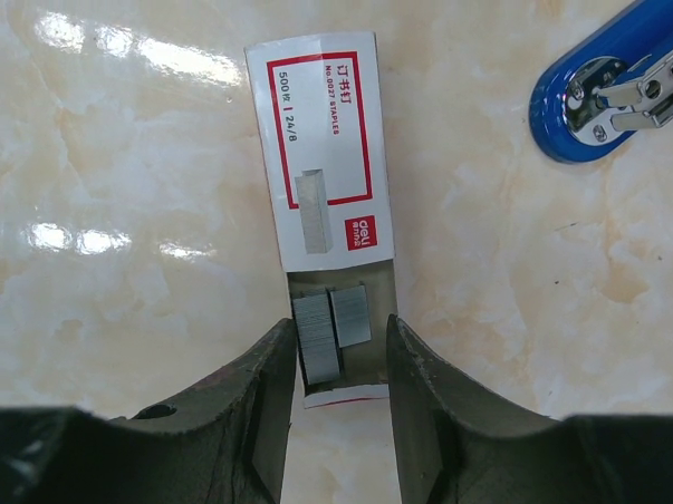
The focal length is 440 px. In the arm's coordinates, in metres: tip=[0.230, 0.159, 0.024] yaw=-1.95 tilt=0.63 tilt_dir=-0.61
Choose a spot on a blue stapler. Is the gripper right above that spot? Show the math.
Blue stapler: pixel (636, 73)
Going straight down, the gripper lands at: (339, 324)
Error right in the picture ≈ 0.088 m
Error up in the picture ≈ 0.082 m
Picture right, in the arm's axes = (cos(yaw), sin(yaw)) = (cos(-1.95), sin(-1.95)) = (-0.370, -0.929)
Picture up, in the arm's axes = (-sin(yaw), cos(yaw)) = (0.929, -0.370)
Move = error right × picture right + error up × picture up = 0.088 × (-0.370, -0.929) + 0.082 × (0.929, -0.370) = (0.044, -0.112) m
New position = tip + move = (0.230, 0.159) + (0.044, -0.112) = (0.274, 0.047) m
Distance to move = √(0.044² + (-0.112)²) = 0.120 m
Lined up (within 0.02 m)? 0.120 ≥ 0.02, so no
